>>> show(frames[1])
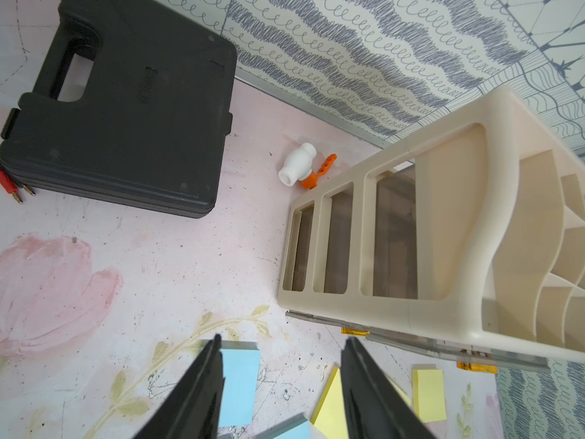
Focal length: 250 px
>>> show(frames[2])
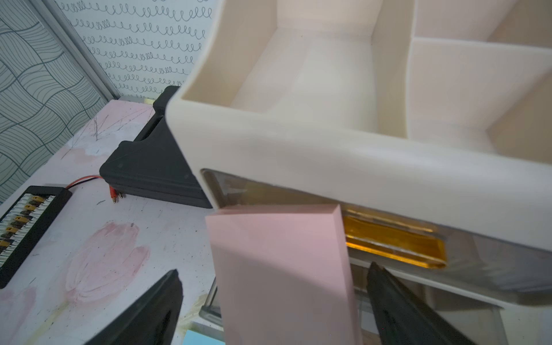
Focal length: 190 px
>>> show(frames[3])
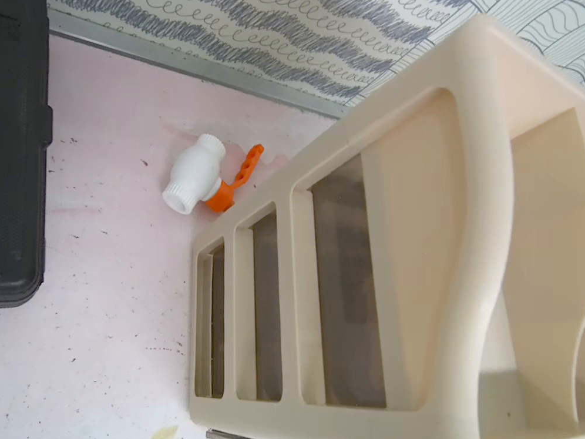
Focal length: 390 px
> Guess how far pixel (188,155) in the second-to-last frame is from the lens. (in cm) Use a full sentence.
The z-distance from the camera to pixel (188,155) in the second-to-last frame is 8 centimeters.
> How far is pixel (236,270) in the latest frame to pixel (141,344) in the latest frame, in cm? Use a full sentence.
In the real scene, pixel (236,270) in the latest frame and pixel (141,344) in the latest frame are separated by 11 centimeters, point to point.
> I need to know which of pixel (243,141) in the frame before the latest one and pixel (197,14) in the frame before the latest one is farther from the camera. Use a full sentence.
Between pixel (243,141) in the frame before the latest one and pixel (197,14) in the frame before the latest one, the one lying at greater depth is pixel (197,14) in the frame before the latest one.
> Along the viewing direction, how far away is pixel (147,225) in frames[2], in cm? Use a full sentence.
From the lens, pixel (147,225) in frames[2] is about 31 centimeters away.
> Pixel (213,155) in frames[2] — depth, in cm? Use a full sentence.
Pixel (213,155) in frames[2] is at a depth of 8 centimeters.
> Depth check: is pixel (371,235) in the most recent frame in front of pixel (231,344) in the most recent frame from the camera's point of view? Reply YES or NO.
YES
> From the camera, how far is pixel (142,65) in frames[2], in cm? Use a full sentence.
The distance between the lens and pixel (142,65) in frames[2] is 46 centimeters.
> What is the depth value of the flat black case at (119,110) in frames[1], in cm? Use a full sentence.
The camera is separated from the flat black case at (119,110) in frames[1] by 24 centimeters.
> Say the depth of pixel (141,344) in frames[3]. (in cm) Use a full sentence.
Measured from the camera, pixel (141,344) in frames[3] is 32 centimeters away.
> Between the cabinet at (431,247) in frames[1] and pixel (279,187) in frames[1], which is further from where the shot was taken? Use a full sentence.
From the camera's viewpoint, the farther of pixel (279,187) in frames[1] and the cabinet at (431,247) in frames[1] is pixel (279,187) in frames[1].
